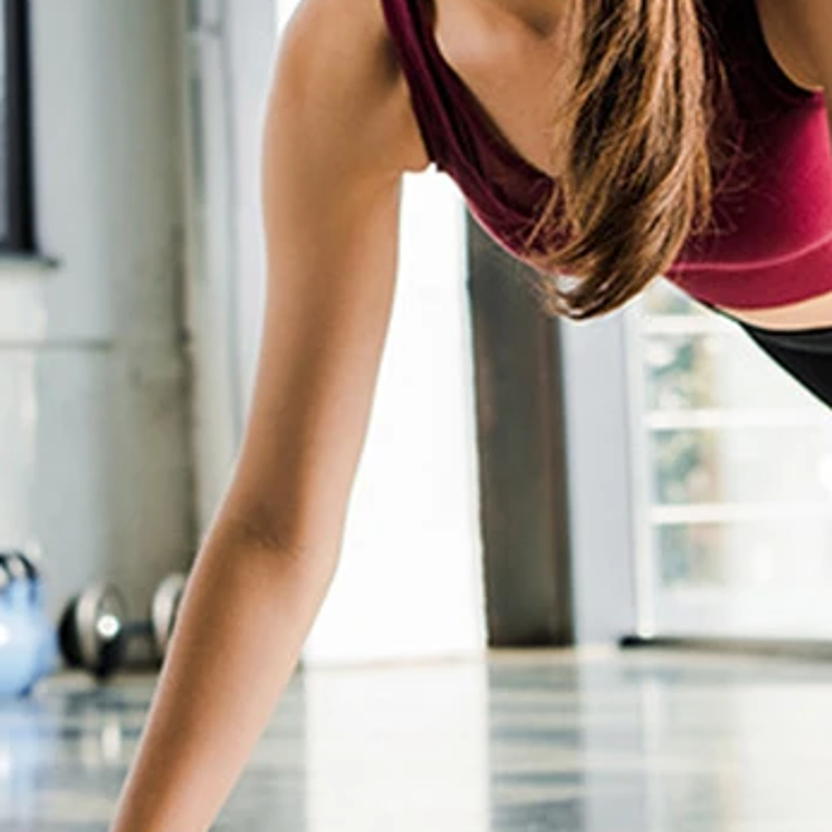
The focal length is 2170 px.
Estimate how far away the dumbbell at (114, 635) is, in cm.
447.7
